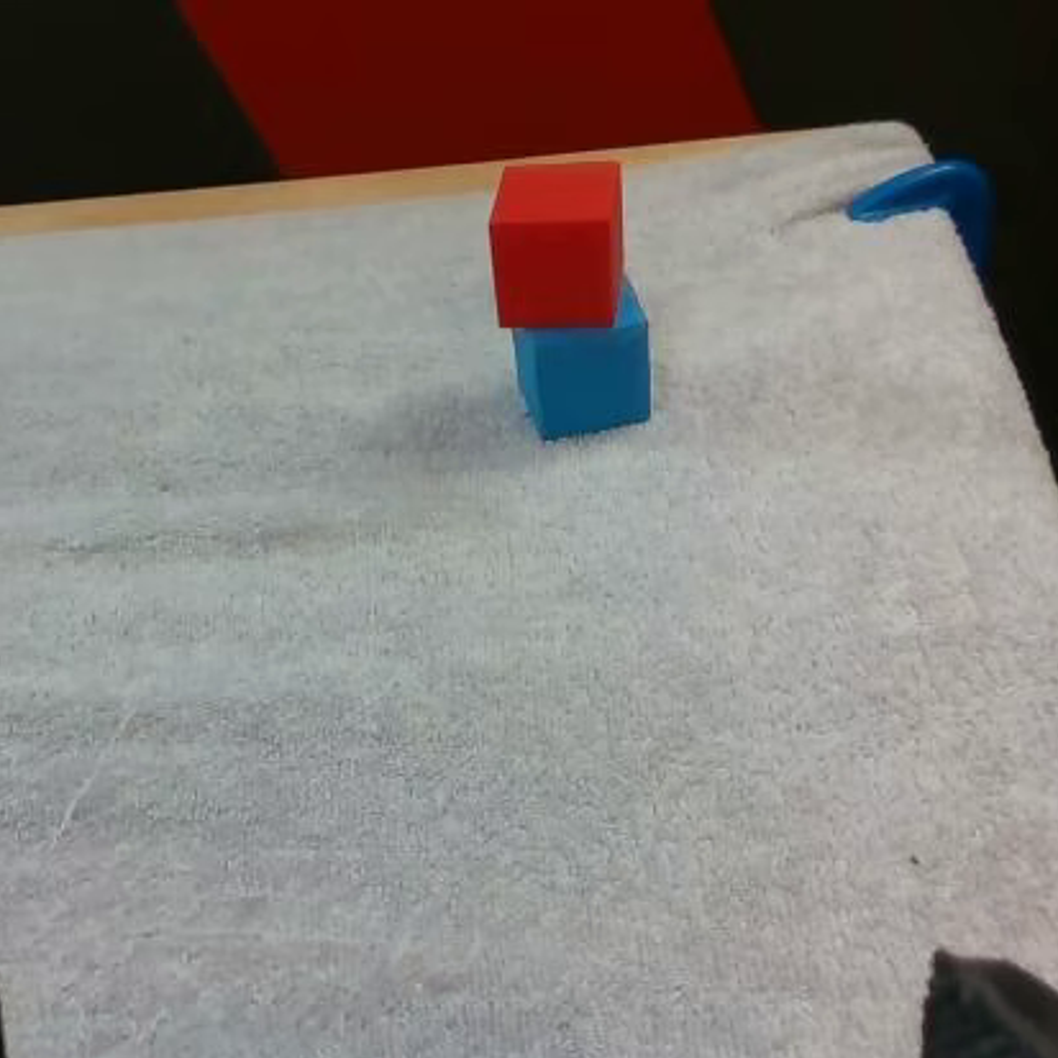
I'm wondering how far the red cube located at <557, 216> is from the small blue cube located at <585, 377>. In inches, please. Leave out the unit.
2.3
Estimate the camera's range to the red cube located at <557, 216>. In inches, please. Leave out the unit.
19.6
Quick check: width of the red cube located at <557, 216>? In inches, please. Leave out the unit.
1.6
